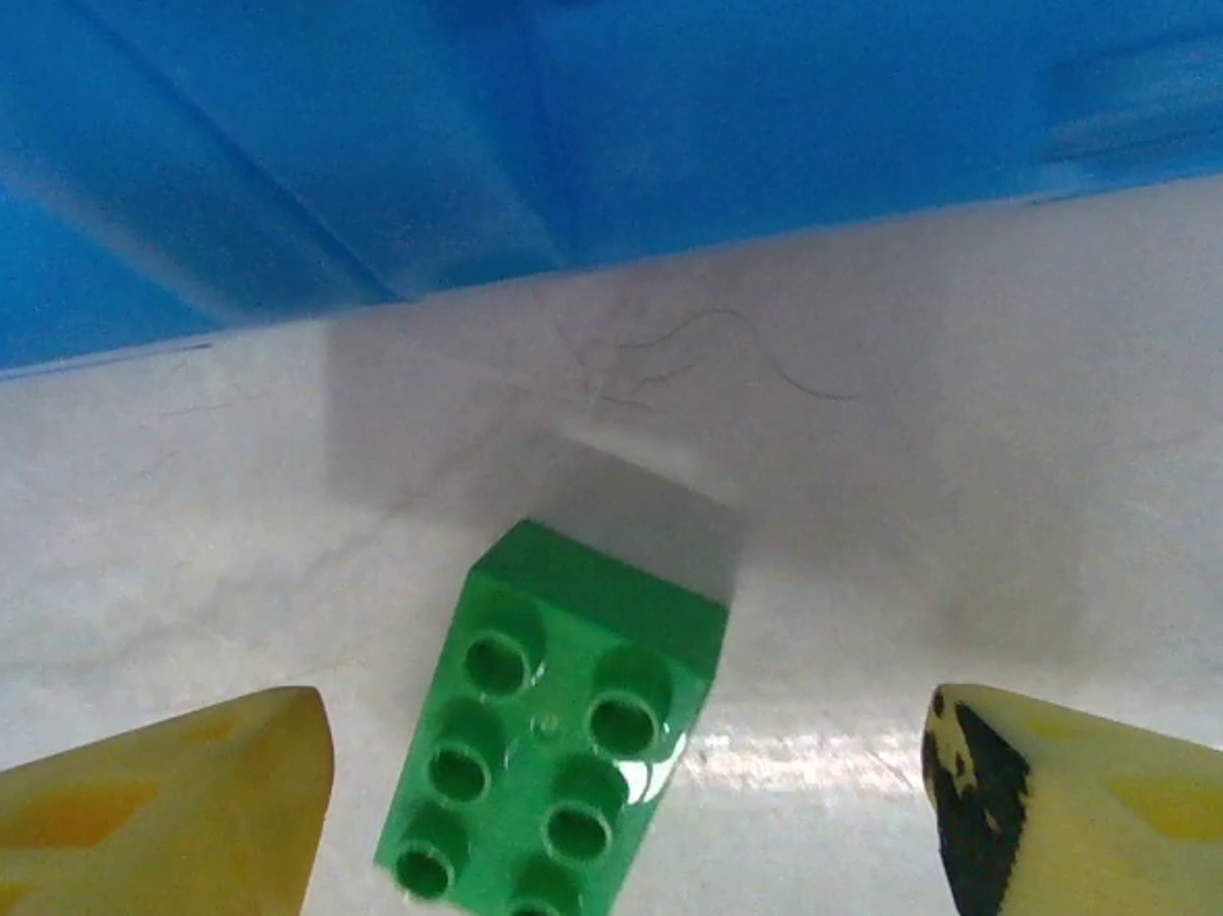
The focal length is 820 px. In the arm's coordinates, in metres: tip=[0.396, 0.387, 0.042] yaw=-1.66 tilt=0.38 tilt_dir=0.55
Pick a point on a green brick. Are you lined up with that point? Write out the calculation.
Green brick: pixel (554, 730)
Going straight down, the gripper lands at: (625, 728)
Error right in the picture: about -0.011 m
Error up in the picture: about -0.003 m
Picture right, in the arm's axes = (cos(yaw), sin(yaw)) = (cos(-1.66), sin(-1.66)) = (-0.089, -0.996)
Picture up, in the arm's axes = (-sin(yaw), cos(yaw)) = (0.996, -0.089)
Move = error right * picture right + error up * picture up = -0.011 * (-0.089, -0.996) + (-0.003) * (0.996, -0.089) = (-0.002, 0.011) m
Target = tip + move = (0.396, 0.387) + (-0.002, 0.011) = (0.394, 0.398) m
Distance to move = sqrt((-0.002)^2 + 0.011^2) = 0.011 m
Lined up (within 0.02 m)? 0.011 < 0.02, so yes
